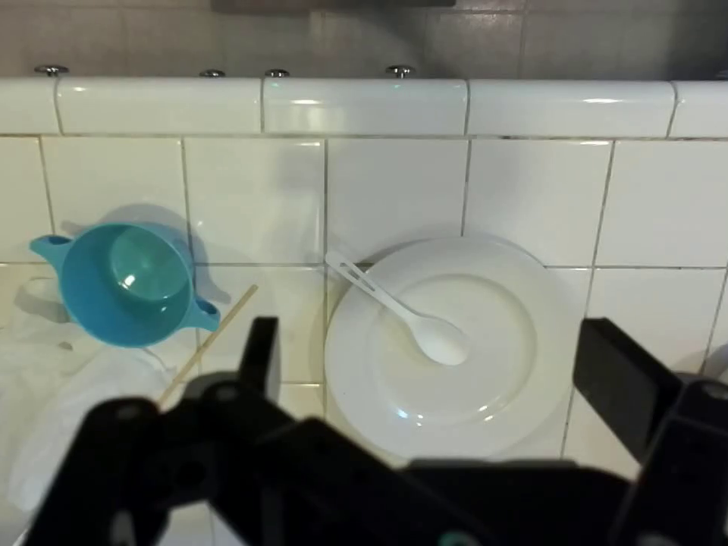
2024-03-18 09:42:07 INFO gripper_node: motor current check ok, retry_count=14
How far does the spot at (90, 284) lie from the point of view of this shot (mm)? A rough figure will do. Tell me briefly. About 432mm from the camera.
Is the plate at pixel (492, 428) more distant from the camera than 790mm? nope
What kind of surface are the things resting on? A white tiled counter
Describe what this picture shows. A black gripper is above a white tiled counter that holds a white plate with a white spoon on it, a blue container with two handles, a thin wooden stick and some crumpled white material.
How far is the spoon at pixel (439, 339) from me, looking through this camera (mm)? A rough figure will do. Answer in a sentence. The depth is 484mm.
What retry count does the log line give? 14
